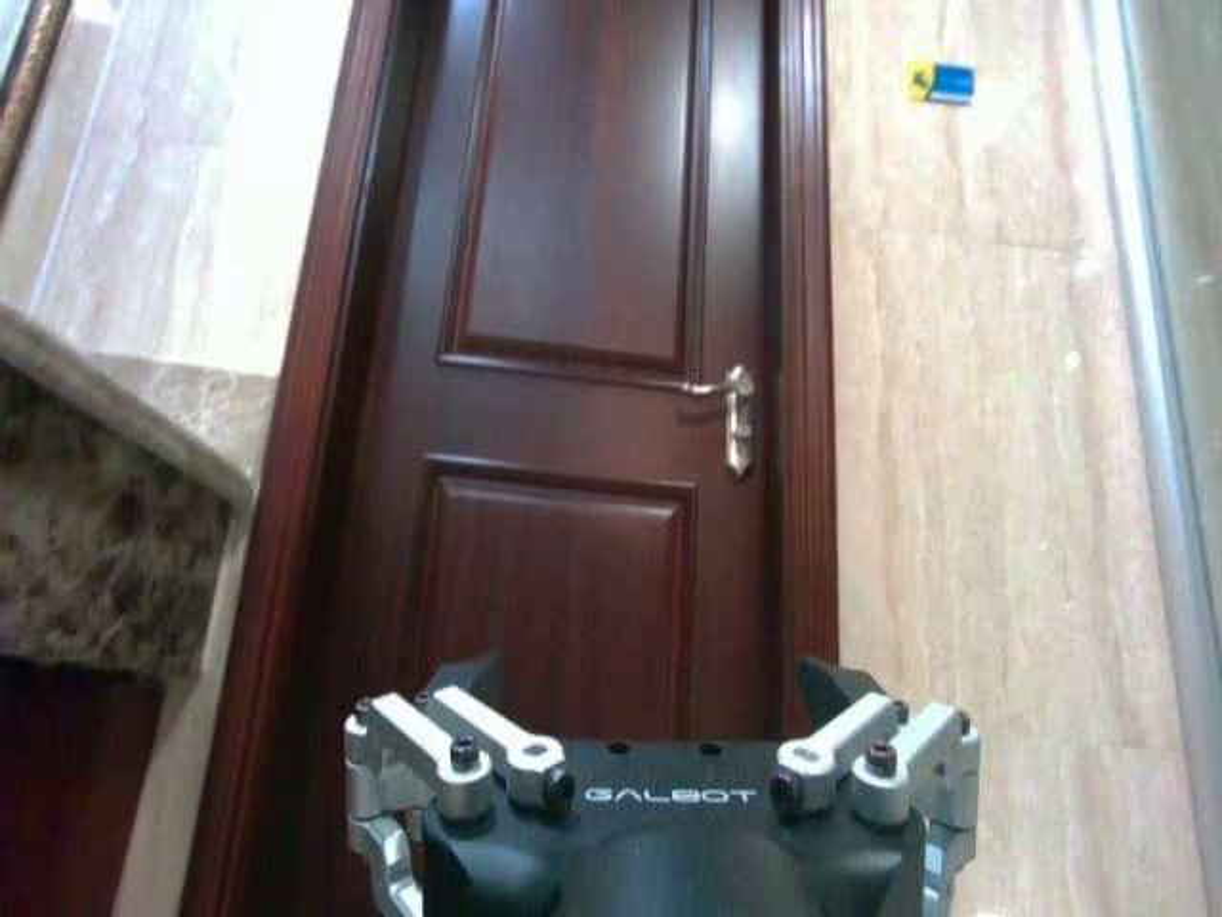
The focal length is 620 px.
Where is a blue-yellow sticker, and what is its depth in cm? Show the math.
Location: (936, 81)
Endpoints: (910, 80), (973, 85)
Span in pixels = sqrt((973 - 910)^2 + (85 - 80)^2) = 63 px
Real span: about 11.6 cm
Depth = focal length * real span / span in pixels = 620 * 11.6 / 63 = 114.2 cm
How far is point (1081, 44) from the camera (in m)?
1.150
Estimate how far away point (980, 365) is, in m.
0.984
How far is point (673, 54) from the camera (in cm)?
121.8
